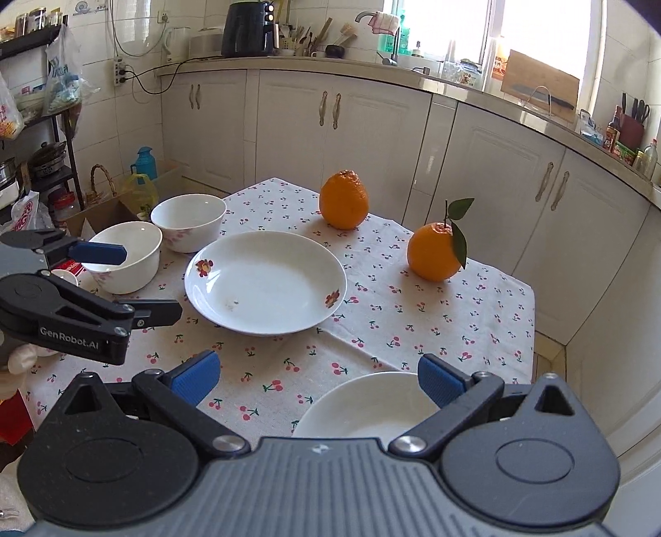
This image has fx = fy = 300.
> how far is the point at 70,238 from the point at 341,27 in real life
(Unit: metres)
It's about 1.650 m.
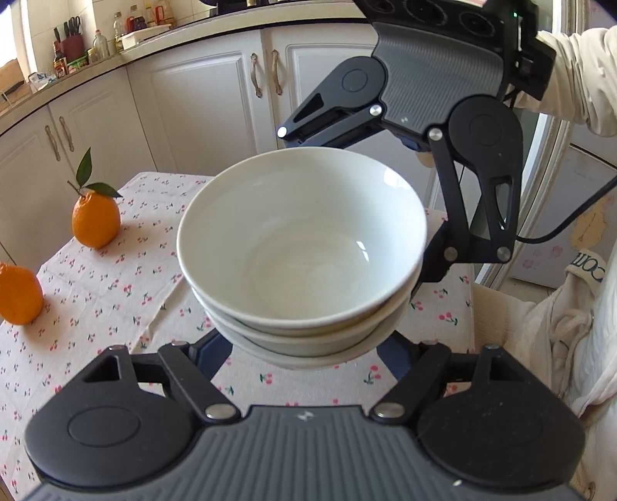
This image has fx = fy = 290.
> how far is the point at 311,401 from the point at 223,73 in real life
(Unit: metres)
It's about 0.899 m.
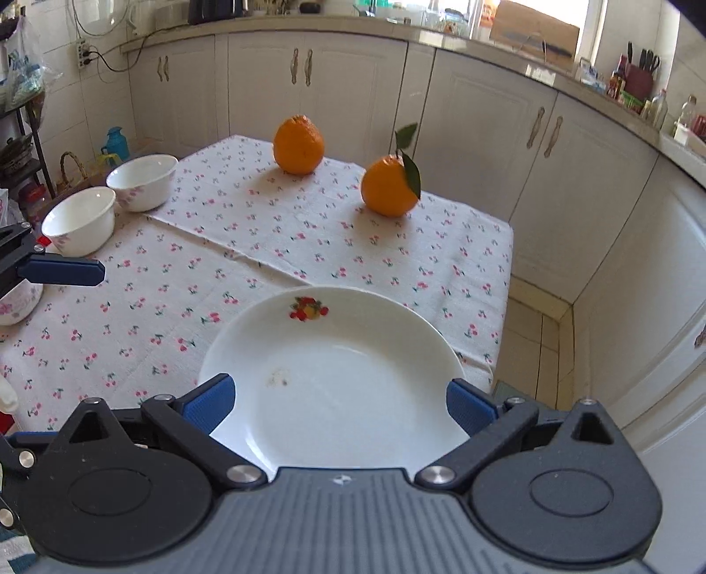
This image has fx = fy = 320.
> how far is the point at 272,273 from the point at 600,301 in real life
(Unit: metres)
It's about 1.023 m.
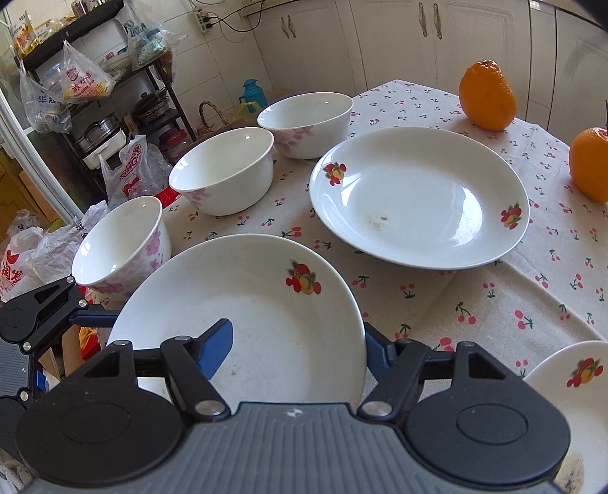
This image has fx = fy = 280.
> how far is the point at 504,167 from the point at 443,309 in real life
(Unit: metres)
It's about 0.143 m.
